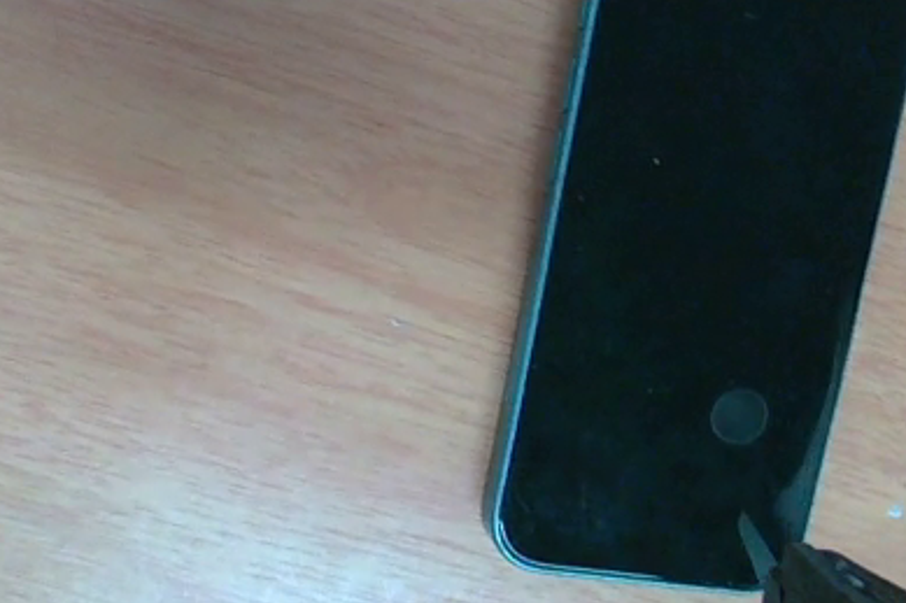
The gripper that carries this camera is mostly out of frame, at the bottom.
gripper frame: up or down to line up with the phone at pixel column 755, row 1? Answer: up
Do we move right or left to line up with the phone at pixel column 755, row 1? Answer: right
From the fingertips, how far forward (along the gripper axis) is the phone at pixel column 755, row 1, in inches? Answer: 4.7 in
